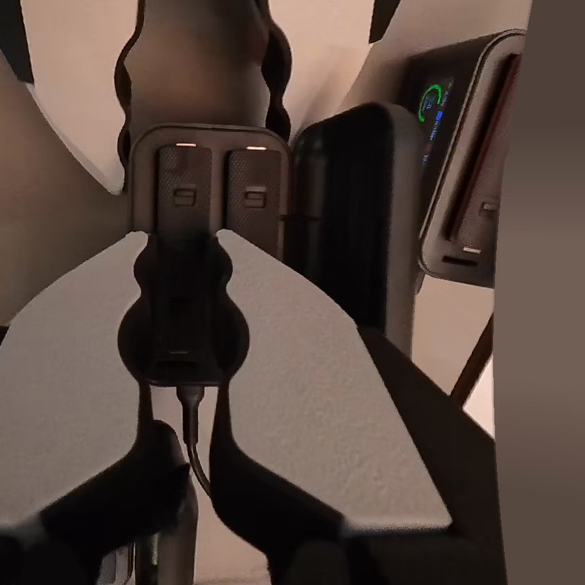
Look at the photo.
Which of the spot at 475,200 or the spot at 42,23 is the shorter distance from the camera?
the spot at 42,23
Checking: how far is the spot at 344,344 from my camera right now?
~9.5 cm
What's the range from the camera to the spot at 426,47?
~20.7 cm
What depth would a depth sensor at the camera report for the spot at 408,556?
~6.5 cm
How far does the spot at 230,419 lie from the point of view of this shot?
~7.7 cm
